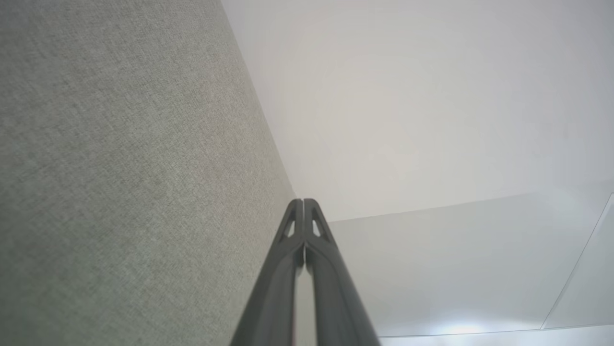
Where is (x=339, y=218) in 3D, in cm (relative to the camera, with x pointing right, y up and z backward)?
(11.6, -19.0, -79.4)

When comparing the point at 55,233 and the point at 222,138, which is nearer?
the point at 55,233

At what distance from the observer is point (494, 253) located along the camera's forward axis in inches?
29.04

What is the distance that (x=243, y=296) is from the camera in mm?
236

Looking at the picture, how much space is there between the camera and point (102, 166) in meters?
0.129

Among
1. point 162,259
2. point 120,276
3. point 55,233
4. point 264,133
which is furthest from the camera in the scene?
point 264,133

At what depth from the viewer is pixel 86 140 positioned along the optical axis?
0.123m

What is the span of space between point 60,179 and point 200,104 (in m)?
0.130

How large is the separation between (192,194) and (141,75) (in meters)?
0.095

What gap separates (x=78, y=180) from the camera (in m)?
0.117

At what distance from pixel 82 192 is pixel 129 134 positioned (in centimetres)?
4.5

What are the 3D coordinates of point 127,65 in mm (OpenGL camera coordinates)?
(-120, 65, -154)

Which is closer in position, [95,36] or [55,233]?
[55,233]

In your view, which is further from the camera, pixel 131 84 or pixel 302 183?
pixel 302 183

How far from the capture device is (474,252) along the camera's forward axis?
75.4 centimetres

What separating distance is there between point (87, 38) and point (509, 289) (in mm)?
1235

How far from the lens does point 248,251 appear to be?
25.6 cm

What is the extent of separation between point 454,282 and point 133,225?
1053 mm

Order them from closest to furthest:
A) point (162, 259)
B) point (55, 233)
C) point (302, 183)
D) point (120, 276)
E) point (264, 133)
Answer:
1. point (55, 233)
2. point (120, 276)
3. point (162, 259)
4. point (264, 133)
5. point (302, 183)

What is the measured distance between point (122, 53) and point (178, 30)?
2.99 inches

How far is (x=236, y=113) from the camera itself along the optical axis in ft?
0.950

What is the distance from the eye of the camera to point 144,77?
0.545 feet

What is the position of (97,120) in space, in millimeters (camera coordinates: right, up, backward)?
(-119, 23, -131)
